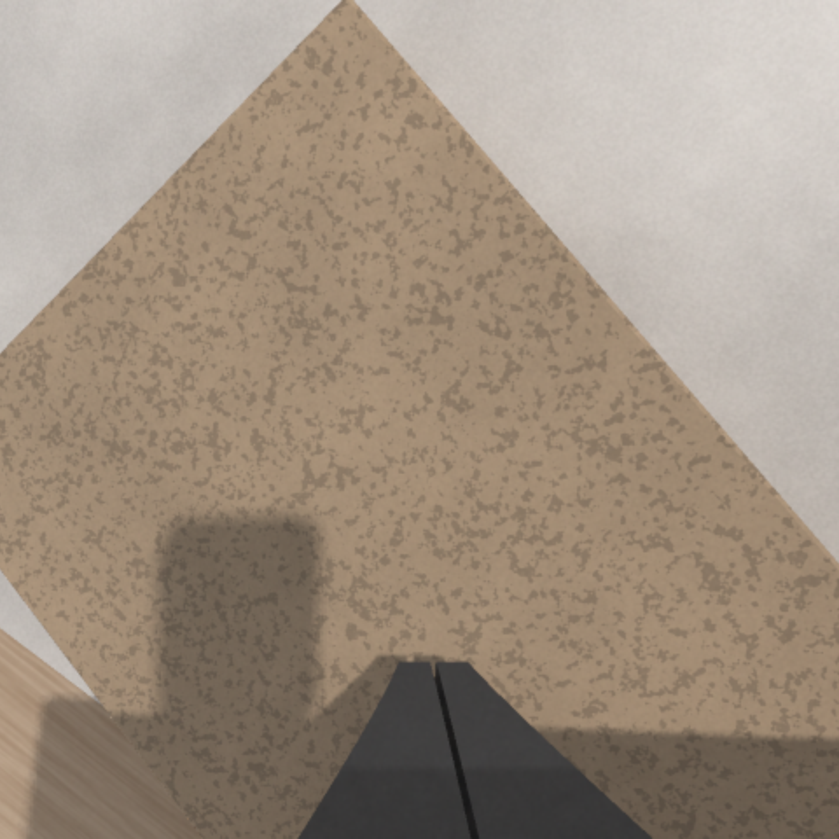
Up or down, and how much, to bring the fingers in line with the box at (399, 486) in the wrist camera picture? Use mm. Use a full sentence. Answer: In the end effector frame, the vertical misalignment between the approach axis and the box is 23 millimeters up.
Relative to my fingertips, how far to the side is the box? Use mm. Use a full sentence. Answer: The left/right gap between the gripper fingers and the box measures 4 millimeters to the left.
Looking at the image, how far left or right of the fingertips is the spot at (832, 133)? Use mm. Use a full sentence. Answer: The arm's lateral step to align the jaws with the spot at (832, 133) is 75 millimeters to the right.
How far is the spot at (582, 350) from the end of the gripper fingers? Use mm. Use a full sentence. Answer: Right now, the spot at (582, 350) is 62 millimeters from the gripper tips.
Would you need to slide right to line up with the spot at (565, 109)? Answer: Yep
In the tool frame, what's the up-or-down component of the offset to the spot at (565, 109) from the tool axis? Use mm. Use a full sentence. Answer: Relative to where the jaws point in the wrist view, the spot at (565, 109) is 88 millimeters up.
